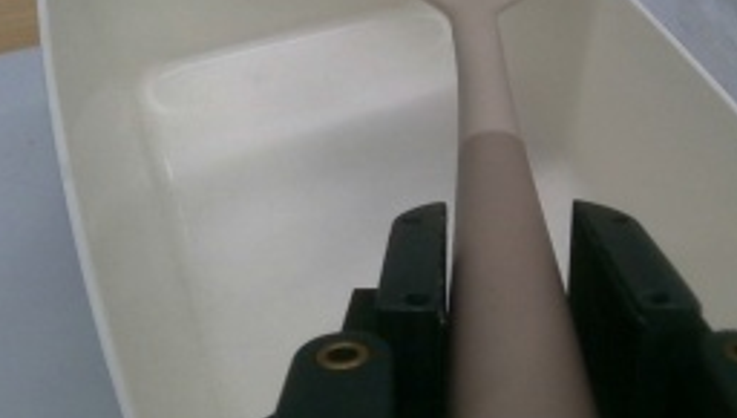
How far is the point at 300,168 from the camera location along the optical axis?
12.03 inches

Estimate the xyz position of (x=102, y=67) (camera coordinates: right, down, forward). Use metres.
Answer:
(-0.113, -0.061, 0.285)

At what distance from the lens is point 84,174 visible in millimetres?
194

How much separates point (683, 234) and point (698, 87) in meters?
0.058

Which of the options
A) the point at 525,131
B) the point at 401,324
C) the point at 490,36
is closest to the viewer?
the point at 401,324

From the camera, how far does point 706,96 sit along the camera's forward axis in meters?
0.207

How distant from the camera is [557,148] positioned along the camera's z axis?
30.0cm

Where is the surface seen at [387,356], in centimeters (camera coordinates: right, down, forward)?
(0.2, 1.7, 7.1)

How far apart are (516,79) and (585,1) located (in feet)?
0.237

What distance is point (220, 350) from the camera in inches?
9.93

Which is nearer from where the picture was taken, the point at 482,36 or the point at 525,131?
the point at 482,36

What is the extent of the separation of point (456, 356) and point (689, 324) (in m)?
0.030

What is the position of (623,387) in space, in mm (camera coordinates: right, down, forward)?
(31, 22, 74)

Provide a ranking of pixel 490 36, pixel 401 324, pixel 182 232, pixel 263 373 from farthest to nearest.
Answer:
pixel 182 232 → pixel 263 373 → pixel 490 36 → pixel 401 324

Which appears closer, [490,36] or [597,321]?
[597,321]

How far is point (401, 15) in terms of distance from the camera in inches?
14.52

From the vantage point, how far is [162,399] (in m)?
0.169

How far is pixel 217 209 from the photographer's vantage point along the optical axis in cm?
29.2

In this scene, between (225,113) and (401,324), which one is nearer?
(401,324)

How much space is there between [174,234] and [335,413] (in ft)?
0.769

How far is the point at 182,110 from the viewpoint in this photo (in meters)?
0.328

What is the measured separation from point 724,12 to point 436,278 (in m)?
0.373

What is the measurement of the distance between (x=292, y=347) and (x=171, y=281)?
54mm
